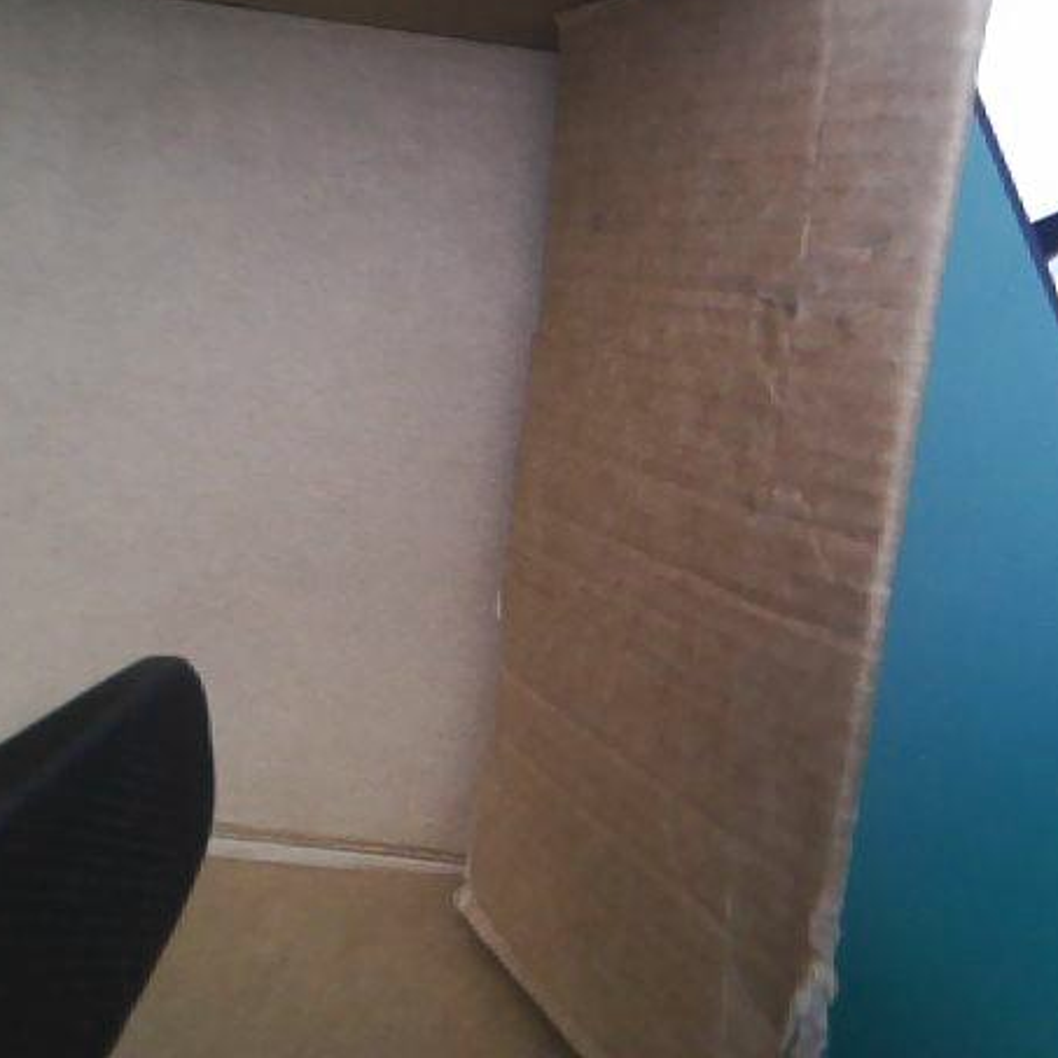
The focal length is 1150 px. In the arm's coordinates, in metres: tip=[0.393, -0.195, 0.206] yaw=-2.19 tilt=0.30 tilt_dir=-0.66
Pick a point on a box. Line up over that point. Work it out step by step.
Box: pixel (232, 288)
Spot straight below the gripper: (637, 548)
Gap right in the image ≈ -0.089 m
Gap up in the image ≈ 0.056 m
Image right, in the arm's axes = (cos(yaw), sin(yaw)) = (cos(-2.19), sin(-2.19)) = (-0.580, -0.814)
Image up, in the arm's axes = (-sin(yaw), cos(yaw)) = (0.814, -0.580)
Move = gap right × image right + gap up × image up = -0.089 × (-0.580, -0.814) + 0.056 × (0.814, -0.580) = (0.097, 0.040) m
Goal = tip + move = (0.393, -0.195) + (0.097, 0.040) = (0.490, -0.155) m
Distance to move = √(0.097² + 0.040²) = 0.105 m
Already lined up (within 0.02 m)? 0.105 ≥ 0.02, so no
